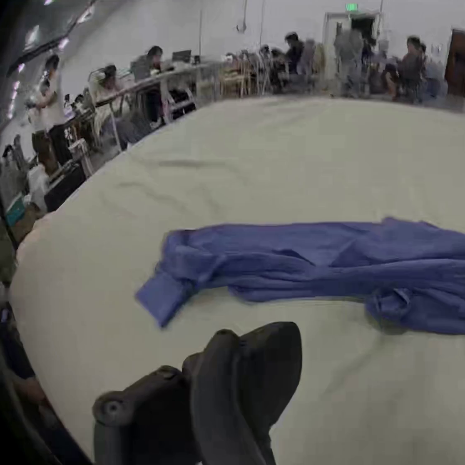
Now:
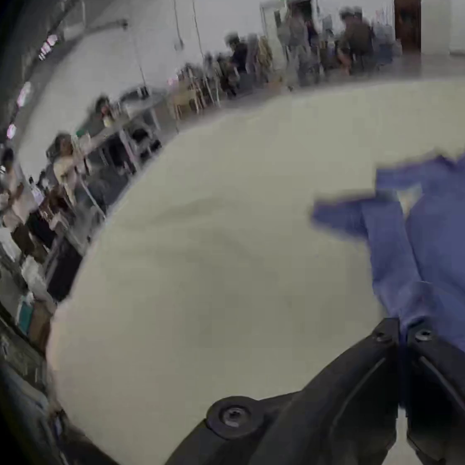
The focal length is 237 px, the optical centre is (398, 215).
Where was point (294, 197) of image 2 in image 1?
[297, 178]
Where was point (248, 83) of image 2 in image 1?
[295, 84]
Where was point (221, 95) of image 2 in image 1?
[267, 88]
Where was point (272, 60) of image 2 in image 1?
[323, 69]
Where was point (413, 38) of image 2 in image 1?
[461, 83]
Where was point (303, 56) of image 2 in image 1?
[352, 71]
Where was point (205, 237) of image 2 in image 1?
[198, 190]
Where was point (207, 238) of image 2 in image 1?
[200, 191]
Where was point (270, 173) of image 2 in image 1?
[283, 153]
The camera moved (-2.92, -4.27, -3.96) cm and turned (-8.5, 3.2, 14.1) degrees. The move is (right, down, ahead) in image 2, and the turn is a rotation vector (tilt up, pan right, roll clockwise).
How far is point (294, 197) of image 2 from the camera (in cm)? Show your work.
Same point in image 1: (297, 178)
Lens distortion: too large to triangulate
Estimated depth ≈ 43.4 cm
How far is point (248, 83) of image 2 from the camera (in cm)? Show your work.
Same point in image 1: (295, 84)
Lens distortion: too large to triangulate
Estimated depth ≈ 346.7 cm
